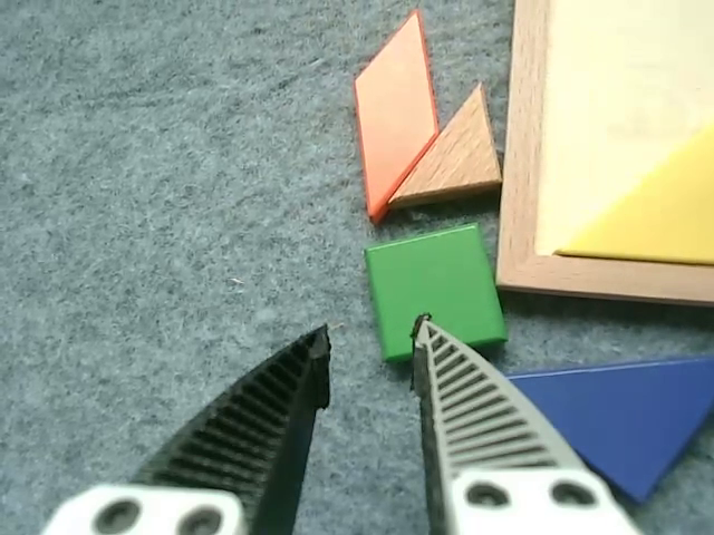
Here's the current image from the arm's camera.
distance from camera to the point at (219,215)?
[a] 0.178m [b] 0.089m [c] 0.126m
a
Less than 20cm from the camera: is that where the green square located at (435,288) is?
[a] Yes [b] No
a
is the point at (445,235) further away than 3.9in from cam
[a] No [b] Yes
b
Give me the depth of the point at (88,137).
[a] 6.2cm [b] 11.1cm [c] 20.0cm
c
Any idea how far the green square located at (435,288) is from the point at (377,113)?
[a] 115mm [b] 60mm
b
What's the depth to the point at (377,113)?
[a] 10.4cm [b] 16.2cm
b
